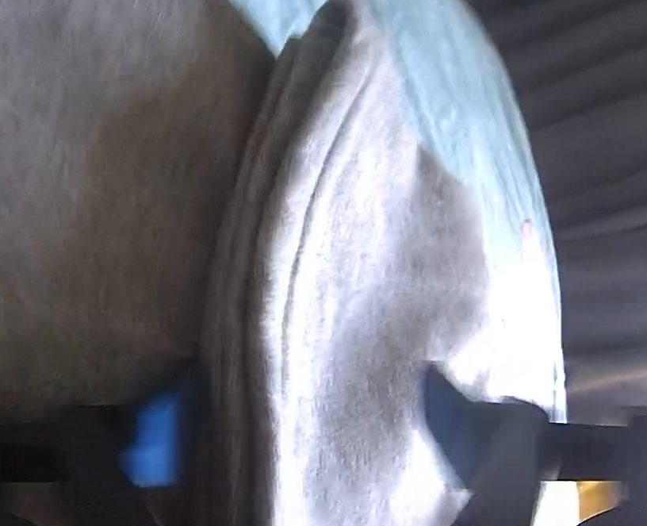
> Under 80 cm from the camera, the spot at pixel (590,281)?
No
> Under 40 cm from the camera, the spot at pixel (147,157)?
Yes
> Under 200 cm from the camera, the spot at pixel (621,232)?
Yes
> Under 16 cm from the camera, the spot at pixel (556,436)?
Yes
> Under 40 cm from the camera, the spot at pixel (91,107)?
Yes
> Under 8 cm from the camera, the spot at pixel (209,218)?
No
